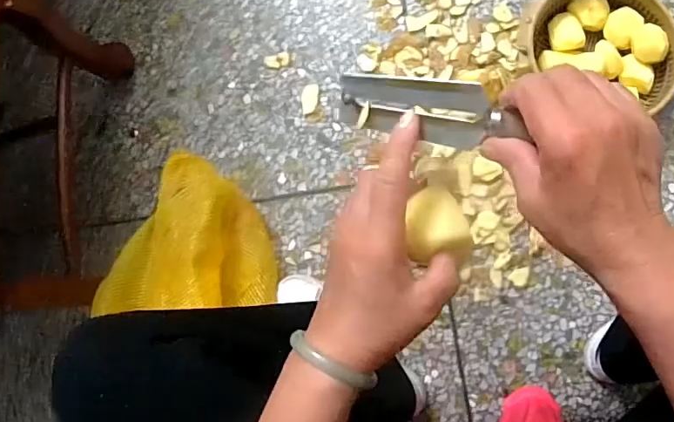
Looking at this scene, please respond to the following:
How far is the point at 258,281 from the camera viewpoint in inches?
27.72

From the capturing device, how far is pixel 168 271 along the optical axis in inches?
25.96

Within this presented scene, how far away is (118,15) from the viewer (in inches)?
34.68

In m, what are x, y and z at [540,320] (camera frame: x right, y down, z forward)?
(0.260, 0.149, 0.656)

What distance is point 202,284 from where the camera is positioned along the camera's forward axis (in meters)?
0.646

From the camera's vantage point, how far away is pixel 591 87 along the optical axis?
25.0 centimetres

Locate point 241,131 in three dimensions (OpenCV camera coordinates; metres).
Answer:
(-0.145, -0.115, 0.786)

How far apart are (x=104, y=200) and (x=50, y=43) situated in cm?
27.2

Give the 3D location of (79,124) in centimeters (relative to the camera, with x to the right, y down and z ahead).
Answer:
(-47.4, -13.8, 87.9)

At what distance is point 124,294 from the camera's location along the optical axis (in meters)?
0.681

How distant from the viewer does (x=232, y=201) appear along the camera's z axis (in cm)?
74.5

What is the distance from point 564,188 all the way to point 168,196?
568mm

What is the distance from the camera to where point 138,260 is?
2.291ft

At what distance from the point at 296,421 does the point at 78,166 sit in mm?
744

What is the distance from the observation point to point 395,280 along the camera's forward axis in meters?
0.306
